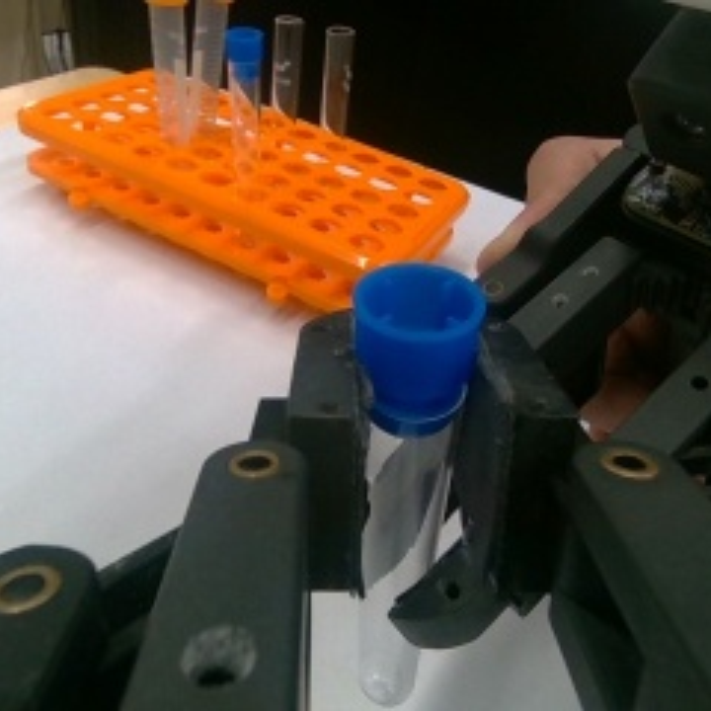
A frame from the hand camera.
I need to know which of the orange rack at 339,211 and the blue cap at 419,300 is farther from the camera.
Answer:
the orange rack
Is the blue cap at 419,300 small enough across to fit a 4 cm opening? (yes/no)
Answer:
yes
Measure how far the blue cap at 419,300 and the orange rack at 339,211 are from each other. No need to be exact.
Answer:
25 cm
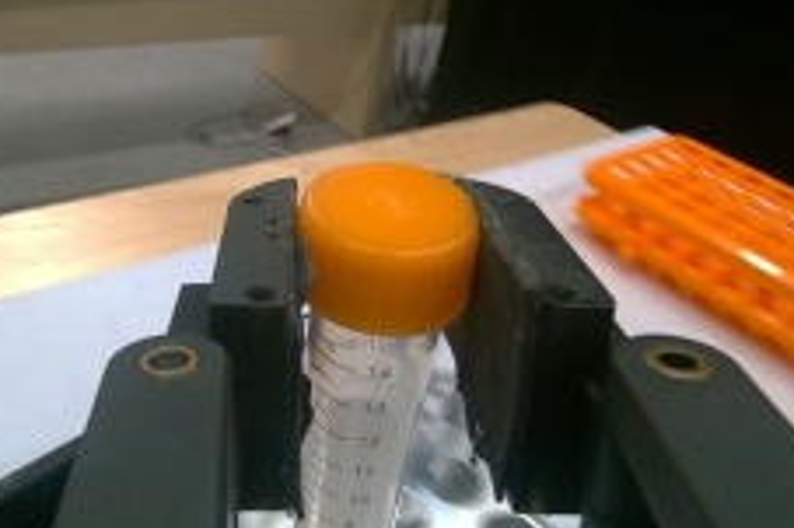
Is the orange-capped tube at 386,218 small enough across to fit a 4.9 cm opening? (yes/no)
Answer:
yes
